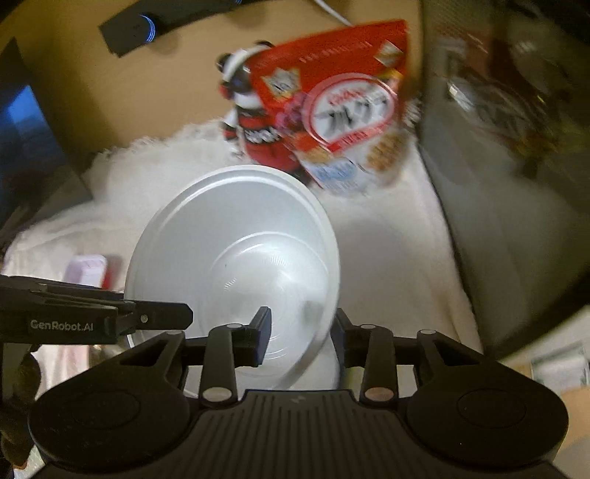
Input: Which has more distance from the camera: the point at (x=128, y=189) or the red snack bag near (x=343, y=103)?
Output: the point at (x=128, y=189)
Input: Say which is nearer to the lens: the white bowl near (x=236, y=251) or the point near (x=87, y=271).
Output: the white bowl
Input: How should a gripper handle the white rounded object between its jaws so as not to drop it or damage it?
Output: It should hold the rim firmly but gently, and move slowly so that it doesn't slip or knock into anything.
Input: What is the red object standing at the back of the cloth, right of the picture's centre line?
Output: It is a red food packet with Japanese writing and pictures of food on the front.
Input: please estimate depth for the point near (x=516, y=166)
Output: approximately 176 mm
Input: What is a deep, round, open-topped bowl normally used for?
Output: It is normally used for holding, mixing or serving food.
